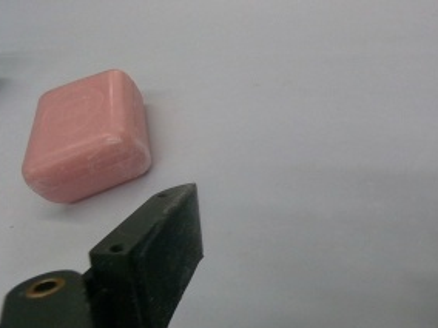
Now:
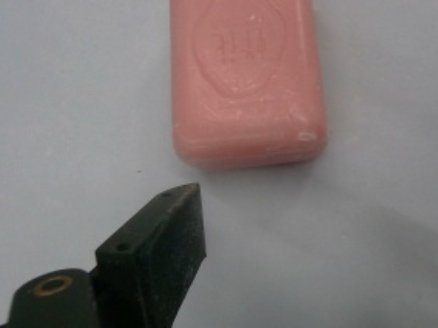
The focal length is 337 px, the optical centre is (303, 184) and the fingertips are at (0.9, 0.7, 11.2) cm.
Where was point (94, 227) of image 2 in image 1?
out of view
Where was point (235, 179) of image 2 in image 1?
[88, 207]
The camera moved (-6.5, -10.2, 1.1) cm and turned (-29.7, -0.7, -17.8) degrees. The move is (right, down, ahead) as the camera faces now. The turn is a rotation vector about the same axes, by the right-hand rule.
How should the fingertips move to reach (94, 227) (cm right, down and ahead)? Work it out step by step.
In image 1: out of view, so can't triangulate
Estimated depth: about 13.4 cm
Right of the camera = (x - centre x) * depth / focal length = (94 - 303) * 13.4 / 337 = -8.3 cm
Down from the camera = (y - centre y) * depth / focal length = (227 - 184) * 13.4 / 337 = 1.7 cm
Offset = (right, down, depth) - fingertips = (-8.3, 1.7, 13.4) - (0.9, 0.7, 11.2) = (-9.2, 1.0, 2.2) cm
Between the fingers? no
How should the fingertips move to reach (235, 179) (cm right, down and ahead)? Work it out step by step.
In image 1: (88, 207)
Lens distortion: small
With the camera's turn undone = (88, 207) rotated by (29.7, 0.7, 17.8) degrees = (92, -58)
Disparity in y = -58 - 179 = -237 px
Pixels from centre = -58 - 184 = -242 px
Depth = (focal length * move down - pixels from centre * move ahead) / disparity = (337 * (-10.2) - (-242) * 1.1) / (-237) = (-3437.4 - (-266.2)) / (-237) = -3171.2 / (-237) = 13.4 cm
Right of the camera = (x - centre x) * depth / focal length = (235 - 303) * 13.4 / 337 = -2.7 cm
Down from the camera = (y - centre y) * depth / focal length = (179 - 184) * 13.4 / 337 = -0.2 cm
Offset = (right, down, depth) - fingertips = (-2.7, -0.2, 13.4) - (0.9, 0.7, 11.2) = (-3.6, -0.9, 2.2) cm
Between the fingers? no
